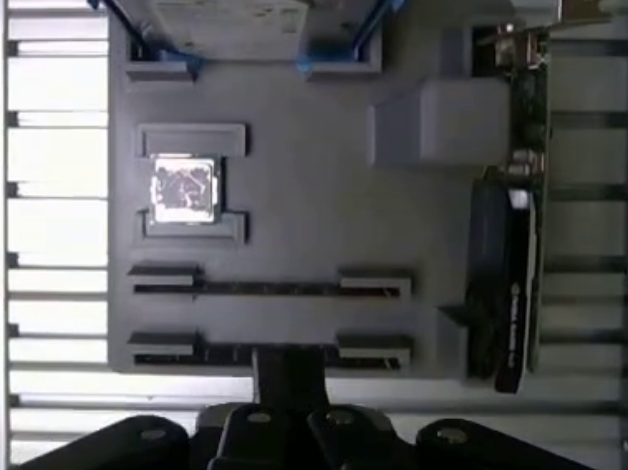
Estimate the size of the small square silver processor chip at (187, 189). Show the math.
Physical size ≈ 3.4 cm
Opposite edges: (151, 189), (217, 189)
Apparent size = 217 − 151 = 66 px
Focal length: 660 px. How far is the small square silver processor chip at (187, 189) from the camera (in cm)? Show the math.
Depth = focal length × physical size ÷ apparent size = 660 × 3.4 ÷ 66 = 34.0 cm
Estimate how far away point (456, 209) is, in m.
0.348
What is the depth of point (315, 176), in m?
0.350
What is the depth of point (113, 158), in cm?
35.3
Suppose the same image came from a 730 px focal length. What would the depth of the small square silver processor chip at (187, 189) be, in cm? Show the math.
Depth = focal length × physical size ÷ apparent size = 730 × 3.4 ÷ 66 = 37.6 cm
